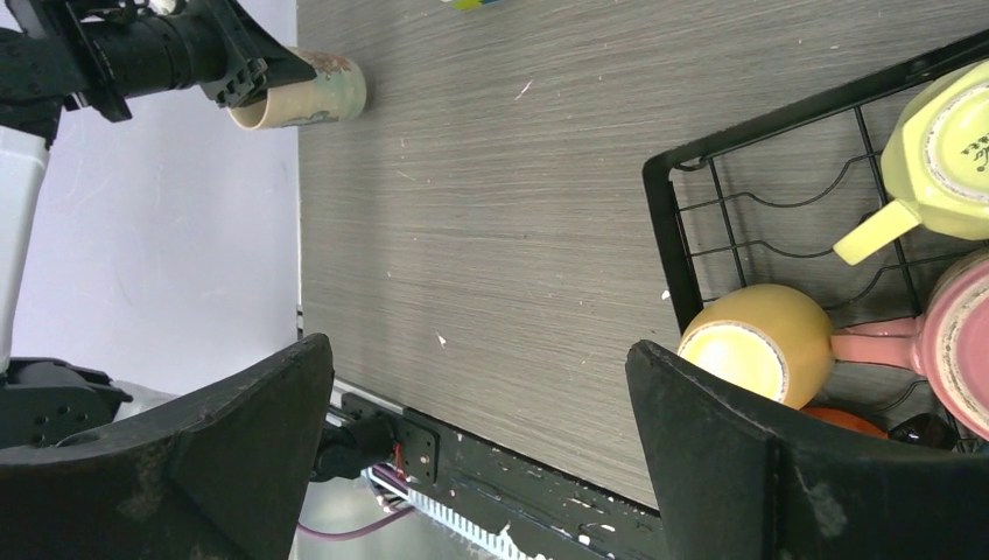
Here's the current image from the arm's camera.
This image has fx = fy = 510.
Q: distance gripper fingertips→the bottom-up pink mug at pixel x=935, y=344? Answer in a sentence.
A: From the fingertips, the distance to the bottom-up pink mug at pixel x=935, y=344 comes to 19.4 cm.
